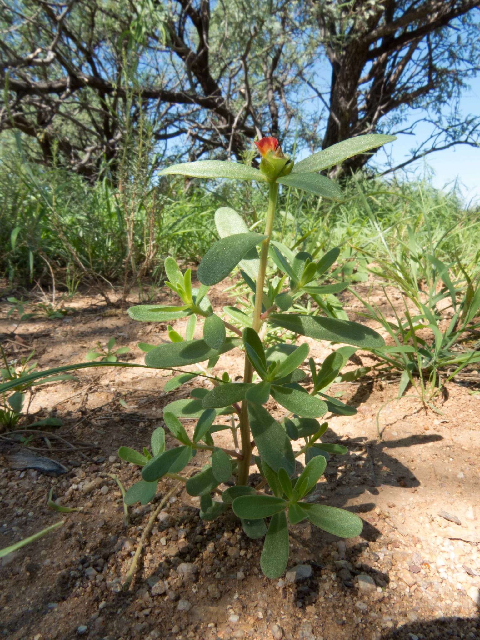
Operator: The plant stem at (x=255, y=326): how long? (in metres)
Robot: 0.087
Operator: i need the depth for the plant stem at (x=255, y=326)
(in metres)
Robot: 0.146
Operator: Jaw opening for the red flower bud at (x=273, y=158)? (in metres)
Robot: 0.008
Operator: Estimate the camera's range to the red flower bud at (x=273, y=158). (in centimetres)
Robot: 12.7
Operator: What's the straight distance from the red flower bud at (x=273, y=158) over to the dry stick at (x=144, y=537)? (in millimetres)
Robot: 118
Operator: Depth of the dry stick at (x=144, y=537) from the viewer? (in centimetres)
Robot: 15.6
